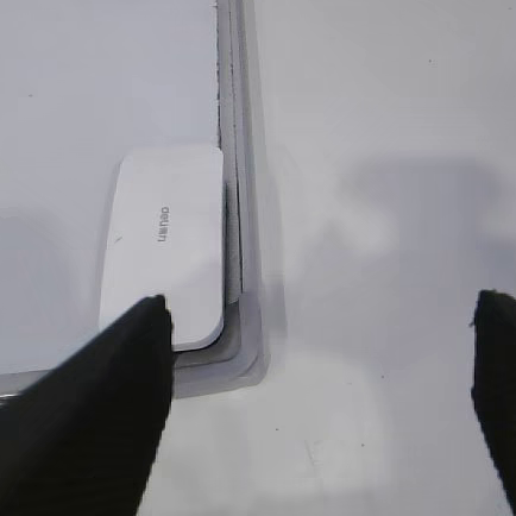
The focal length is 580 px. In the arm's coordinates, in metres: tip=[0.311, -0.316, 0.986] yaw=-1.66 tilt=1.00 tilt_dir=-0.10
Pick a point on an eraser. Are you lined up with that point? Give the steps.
Eraser: pixel (167, 245)
Spot straight below the gripper: (307, 475)
Offset right in the picture ≈ -0.071 m
Offset up in the picture ≈ 0.101 m
Picture right, in the arm's axes = (cos(yaw), sin(yaw)) = (cos(-1.66), sin(-1.66)) = (-0.089, -0.996)
Picture up, in the arm's axes = (-sin(yaw), cos(yaw)) = (0.996, -0.089)
Move = offset right × picture right + offset up × picture up = -0.071 × (-0.089, -0.996) + 0.101 × (0.996, -0.089) = (0.107, 0.062) m
New position = tip + move = (0.311, -0.316) + (0.107, 0.062) = (0.418, -0.254) m
Length of the move = √(0.107² + 0.062²) = 0.124 m
Lined up (within 0.02 m)? 0.124 ≥ 0.02, so no
